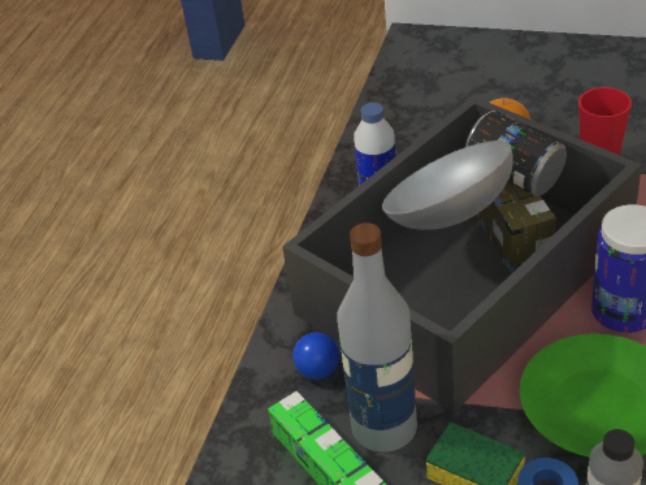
What's the range from the camera to pixel (341, 258)? I need it in m.

The scene depth at pixel (341, 258) is 1.41m.

Ranking the plate located at (602, 393) and pixel (300, 196) by distance from the camera, which comes out farther?

Comparing pixel (300, 196) and the plate located at (602, 393), the more distant object is pixel (300, 196).

Depth to the box located at (335, 467), please. I need it in m.

Along the camera's viewing axis, the box located at (335, 467) is 1.16m out.

